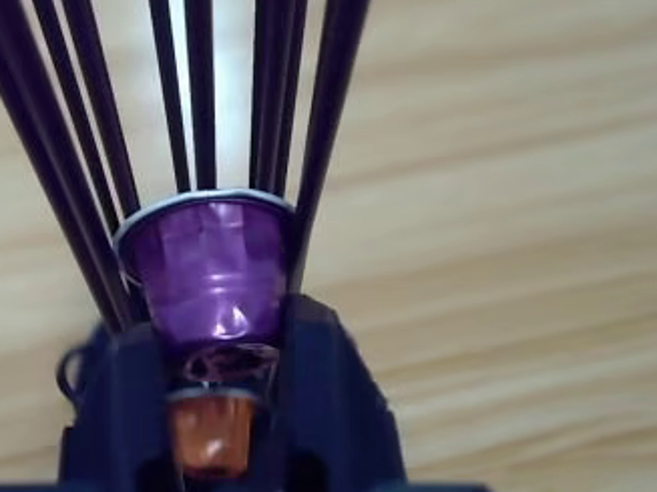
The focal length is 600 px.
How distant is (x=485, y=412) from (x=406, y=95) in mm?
172

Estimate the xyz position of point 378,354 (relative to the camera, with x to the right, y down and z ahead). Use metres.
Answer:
(0.022, 0.047, 0.259)

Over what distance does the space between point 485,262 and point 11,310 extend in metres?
0.216

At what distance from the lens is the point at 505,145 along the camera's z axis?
329 mm

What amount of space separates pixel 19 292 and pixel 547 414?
0.765ft

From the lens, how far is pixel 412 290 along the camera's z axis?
0.278 metres

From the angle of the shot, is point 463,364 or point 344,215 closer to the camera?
point 463,364

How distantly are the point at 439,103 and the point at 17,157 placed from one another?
0.218m

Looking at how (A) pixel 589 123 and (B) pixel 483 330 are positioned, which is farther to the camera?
(A) pixel 589 123

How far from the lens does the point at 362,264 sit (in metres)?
0.282

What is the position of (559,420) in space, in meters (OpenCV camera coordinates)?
(0.094, 0.072, 0.254)

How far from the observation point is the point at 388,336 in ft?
0.867

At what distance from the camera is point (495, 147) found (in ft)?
1.073

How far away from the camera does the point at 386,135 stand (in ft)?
1.063

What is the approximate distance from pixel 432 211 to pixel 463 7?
0.143m

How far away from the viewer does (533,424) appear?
0.251 metres

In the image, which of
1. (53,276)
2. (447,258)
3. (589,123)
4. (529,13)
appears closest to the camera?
(53,276)

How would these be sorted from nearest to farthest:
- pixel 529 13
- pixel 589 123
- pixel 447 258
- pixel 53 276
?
pixel 53 276 → pixel 447 258 → pixel 589 123 → pixel 529 13

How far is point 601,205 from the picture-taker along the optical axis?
315mm

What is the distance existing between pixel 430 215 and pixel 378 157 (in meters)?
0.041

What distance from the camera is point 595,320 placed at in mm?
281

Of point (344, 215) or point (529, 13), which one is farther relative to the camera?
point (529, 13)

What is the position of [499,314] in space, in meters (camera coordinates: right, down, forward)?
(0.074, 0.031, 0.277)
